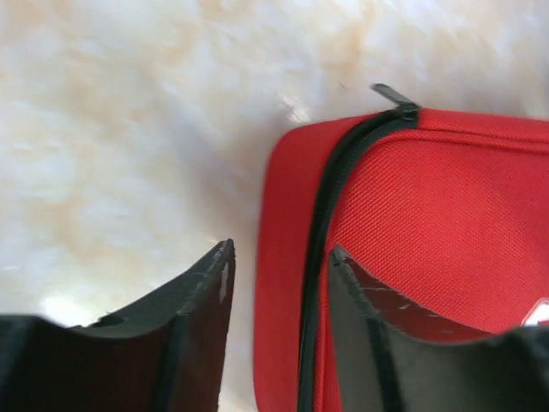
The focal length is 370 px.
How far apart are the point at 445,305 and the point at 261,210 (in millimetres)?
117

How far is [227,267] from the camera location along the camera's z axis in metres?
0.12

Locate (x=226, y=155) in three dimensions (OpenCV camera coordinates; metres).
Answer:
(-0.029, -0.031, 0.227)

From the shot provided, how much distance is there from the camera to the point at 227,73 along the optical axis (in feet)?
0.72

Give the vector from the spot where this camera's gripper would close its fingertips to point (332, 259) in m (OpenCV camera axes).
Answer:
(0.019, -0.001, -0.022)

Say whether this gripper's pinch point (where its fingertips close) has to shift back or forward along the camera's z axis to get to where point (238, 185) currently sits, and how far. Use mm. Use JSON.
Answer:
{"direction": "forward", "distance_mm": 84}

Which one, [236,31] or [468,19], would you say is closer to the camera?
[236,31]

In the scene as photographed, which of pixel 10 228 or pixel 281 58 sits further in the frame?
pixel 281 58

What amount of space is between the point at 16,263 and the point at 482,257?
24.1cm

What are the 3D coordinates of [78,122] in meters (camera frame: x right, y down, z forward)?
(-0.105, -0.045, 0.199)

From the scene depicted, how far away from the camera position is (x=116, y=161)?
0.21m

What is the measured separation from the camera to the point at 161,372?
0.06 metres

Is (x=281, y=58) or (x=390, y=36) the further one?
(x=390, y=36)

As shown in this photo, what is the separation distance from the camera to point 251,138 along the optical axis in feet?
0.76

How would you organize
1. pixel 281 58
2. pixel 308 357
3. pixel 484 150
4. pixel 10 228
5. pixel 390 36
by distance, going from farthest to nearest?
pixel 390 36, pixel 281 58, pixel 10 228, pixel 484 150, pixel 308 357

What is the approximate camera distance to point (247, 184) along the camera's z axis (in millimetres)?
235

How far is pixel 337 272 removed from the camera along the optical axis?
4.51 inches

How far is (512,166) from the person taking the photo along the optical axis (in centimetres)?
18.2

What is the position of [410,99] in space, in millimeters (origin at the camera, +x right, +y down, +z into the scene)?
(97, -76, 263)

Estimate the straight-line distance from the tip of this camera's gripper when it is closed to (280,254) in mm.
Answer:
35

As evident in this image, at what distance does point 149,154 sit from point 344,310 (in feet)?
0.51

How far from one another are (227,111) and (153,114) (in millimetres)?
43

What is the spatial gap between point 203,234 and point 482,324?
0.16 meters

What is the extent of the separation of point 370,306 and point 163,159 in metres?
0.17

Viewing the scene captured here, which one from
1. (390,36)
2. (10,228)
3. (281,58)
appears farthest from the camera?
(390,36)

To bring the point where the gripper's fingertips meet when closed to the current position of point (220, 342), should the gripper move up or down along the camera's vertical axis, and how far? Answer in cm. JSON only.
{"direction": "down", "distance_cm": 2.3}

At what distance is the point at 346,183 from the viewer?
151 mm
